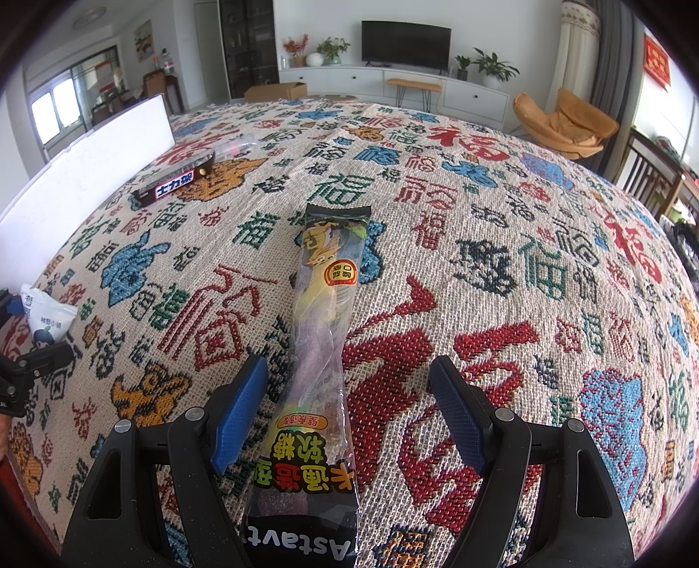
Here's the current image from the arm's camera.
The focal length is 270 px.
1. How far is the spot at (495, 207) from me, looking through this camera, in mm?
The spot at (495, 207) sits about 203 mm away.
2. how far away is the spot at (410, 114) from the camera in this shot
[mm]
About 379 mm from the camera.
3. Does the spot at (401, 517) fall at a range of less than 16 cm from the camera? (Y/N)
Y
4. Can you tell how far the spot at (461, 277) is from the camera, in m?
Close to 0.155 m.
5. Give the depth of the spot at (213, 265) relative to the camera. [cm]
The depth is 16.2 cm.
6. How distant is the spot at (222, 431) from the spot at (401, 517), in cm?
Roughly 7.7 cm.
